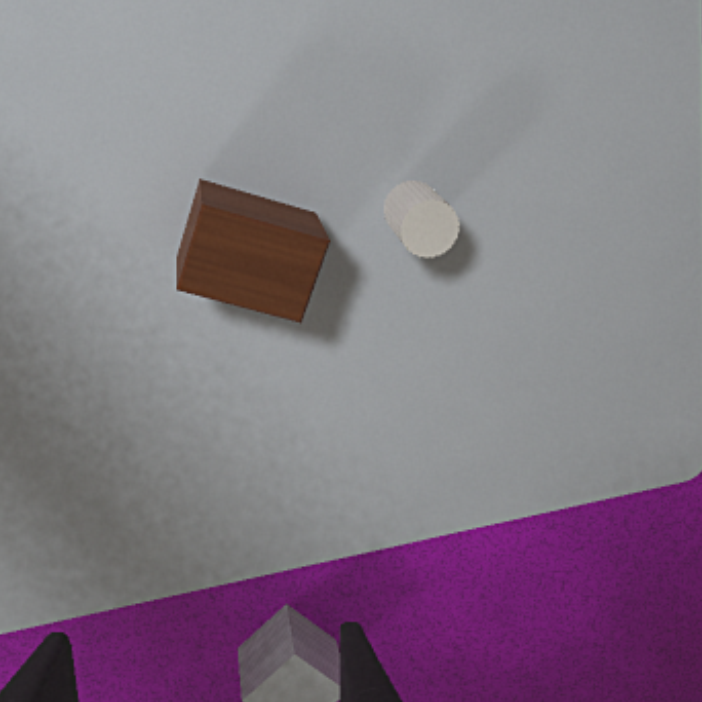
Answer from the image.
the block at (251, 251) or the cube at (290, 670) nearest fingertips: The block.
in-plane offset from the tool axis to the cap: Right 5.8 cm; up 0.7 cm.
lateral correction for the spot at pixel (13, 393): Left.
the spot at pixel (448, 372) L/R of the jaws: Right.
sideways offset of the spot at pixel (397, 335) from fingertips: Right 5.6 cm.
remaining TCP advance to the cap: 21.3 cm.
